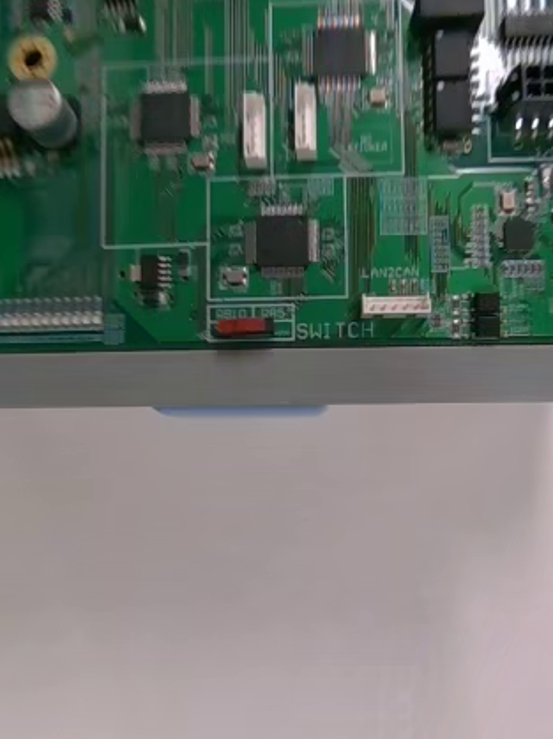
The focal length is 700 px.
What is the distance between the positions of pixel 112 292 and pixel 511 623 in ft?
0.70

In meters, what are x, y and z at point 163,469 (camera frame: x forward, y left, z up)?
(0.281, 0.046, -0.041)

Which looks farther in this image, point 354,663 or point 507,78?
point 354,663

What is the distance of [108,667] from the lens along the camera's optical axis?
10.75 inches

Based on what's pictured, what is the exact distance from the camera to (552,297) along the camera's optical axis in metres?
0.13

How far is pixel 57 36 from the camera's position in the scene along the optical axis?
5.48 inches

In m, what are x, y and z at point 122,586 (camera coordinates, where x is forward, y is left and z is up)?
(0.277, 0.063, -0.088)

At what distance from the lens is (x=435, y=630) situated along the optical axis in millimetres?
268

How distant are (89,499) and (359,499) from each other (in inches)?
4.33

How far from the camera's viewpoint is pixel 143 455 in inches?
11.11

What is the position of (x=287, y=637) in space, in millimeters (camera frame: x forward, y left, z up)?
(271, -4, -107)

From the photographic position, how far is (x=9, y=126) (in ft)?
0.43

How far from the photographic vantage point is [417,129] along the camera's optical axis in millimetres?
133

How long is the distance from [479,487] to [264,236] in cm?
17.8

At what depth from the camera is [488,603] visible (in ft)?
0.88

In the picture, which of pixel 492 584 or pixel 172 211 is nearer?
pixel 172 211

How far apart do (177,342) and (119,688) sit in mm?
199

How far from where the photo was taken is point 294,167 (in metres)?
0.13

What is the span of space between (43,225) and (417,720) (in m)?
0.23

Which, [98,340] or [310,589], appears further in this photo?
[310,589]

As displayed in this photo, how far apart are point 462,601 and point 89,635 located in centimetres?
15.0
